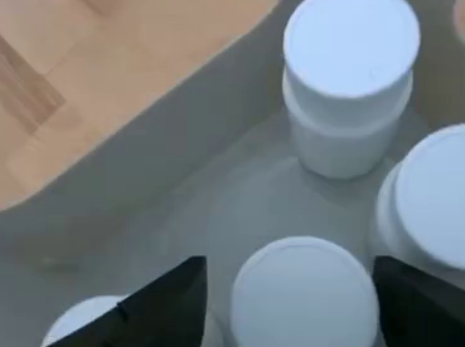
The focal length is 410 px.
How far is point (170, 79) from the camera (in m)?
0.198
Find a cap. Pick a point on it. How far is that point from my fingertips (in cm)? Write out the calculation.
Where the fingertips would meet: at (288, 270), depth ~ 10.9 cm
Cap: at (304, 314), depth ~ 9.3 cm
Forward = object depth - fingertip depth = 9.3 - 10.9 = -1.6 cm
Right of the fingertips ~ 0.2 cm
Down from the fingertips ~ 0.7 cm
Distance = sqrt(forward**2 + right**2 + down**2) = sqrt((-1.6)**2 + 0.2**2 + 0.7**2) = 1.8 cm
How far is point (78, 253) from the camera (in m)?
0.175
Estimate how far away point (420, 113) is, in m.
0.168
